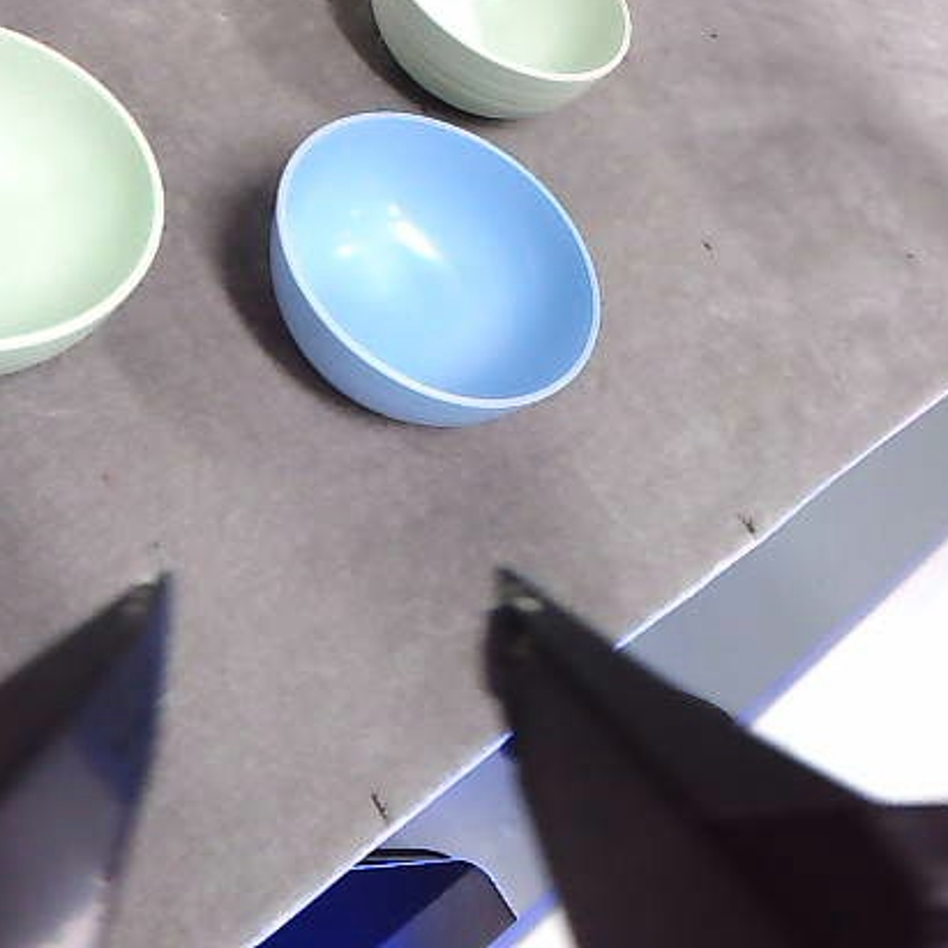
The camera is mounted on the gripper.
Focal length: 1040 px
- What direction, left or right, puts the gripper in line with the blue bowl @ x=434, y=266?
- Right.
- The blue bowl: still ahead of the fingertips after they advance 50 cm in the direction they face?
- No.
